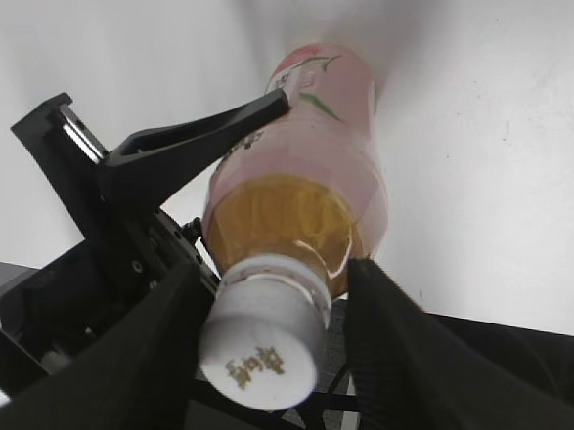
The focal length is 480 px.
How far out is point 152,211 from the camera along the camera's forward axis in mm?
198

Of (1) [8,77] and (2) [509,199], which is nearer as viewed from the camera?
(2) [509,199]

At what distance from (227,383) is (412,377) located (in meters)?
0.061

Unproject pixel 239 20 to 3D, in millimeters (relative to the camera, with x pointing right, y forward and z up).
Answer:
(-31, 304, 125)

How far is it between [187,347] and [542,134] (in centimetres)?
23.5

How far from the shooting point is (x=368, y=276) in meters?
0.107

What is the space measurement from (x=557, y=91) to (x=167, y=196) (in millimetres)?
203

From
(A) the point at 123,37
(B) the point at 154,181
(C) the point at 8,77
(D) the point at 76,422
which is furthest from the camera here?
(C) the point at 8,77

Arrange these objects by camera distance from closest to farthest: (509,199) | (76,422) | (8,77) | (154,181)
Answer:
(76,422), (154,181), (509,199), (8,77)

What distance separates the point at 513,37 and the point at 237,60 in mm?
167

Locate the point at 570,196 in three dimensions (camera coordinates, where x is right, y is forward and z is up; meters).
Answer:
(0.157, 0.271, 0.010)

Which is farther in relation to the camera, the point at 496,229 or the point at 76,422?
the point at 496,229

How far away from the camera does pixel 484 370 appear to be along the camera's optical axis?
0.075 meters

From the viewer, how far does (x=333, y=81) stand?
230 millimetres

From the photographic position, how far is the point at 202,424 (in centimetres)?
50.4

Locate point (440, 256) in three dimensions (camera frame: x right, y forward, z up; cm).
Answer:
(10.3, 32.6, -2.8)

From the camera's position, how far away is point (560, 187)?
27.1 cm

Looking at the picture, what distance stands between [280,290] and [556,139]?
0.211 metres

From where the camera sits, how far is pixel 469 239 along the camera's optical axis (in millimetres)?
311

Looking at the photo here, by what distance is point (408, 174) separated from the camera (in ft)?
1.005

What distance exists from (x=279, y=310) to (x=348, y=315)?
0.017m

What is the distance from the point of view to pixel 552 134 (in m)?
0.259

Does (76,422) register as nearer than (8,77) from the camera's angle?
Yes
